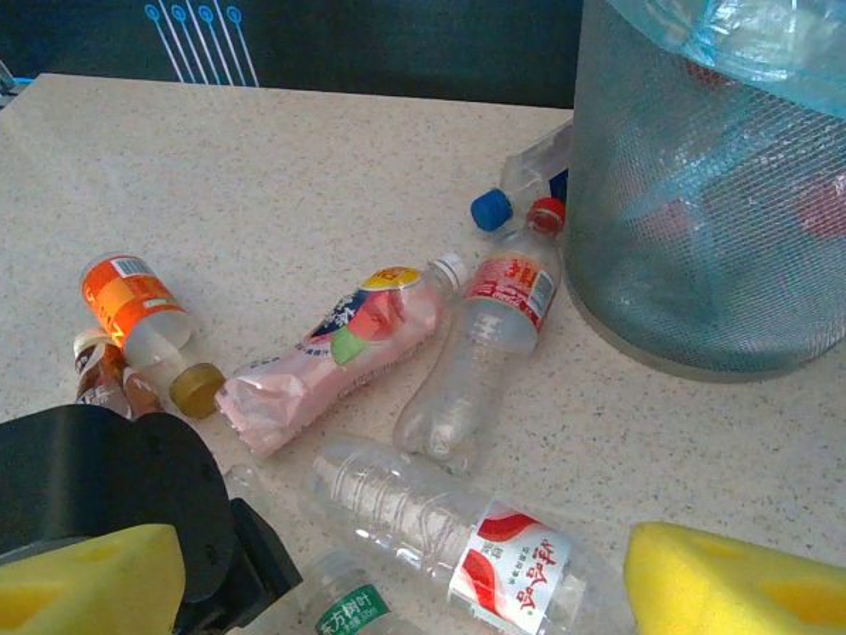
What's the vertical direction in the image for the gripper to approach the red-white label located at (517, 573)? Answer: Down.
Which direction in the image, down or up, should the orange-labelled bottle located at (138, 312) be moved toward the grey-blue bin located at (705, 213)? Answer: Up.
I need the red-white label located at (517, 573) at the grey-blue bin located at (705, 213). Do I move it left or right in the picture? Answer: Right.
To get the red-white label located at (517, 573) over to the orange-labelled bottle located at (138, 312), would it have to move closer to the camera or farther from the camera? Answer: Farther.
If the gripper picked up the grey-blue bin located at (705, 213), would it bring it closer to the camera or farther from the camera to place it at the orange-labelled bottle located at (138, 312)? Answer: Farther.
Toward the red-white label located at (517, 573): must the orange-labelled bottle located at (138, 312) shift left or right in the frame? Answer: Right.
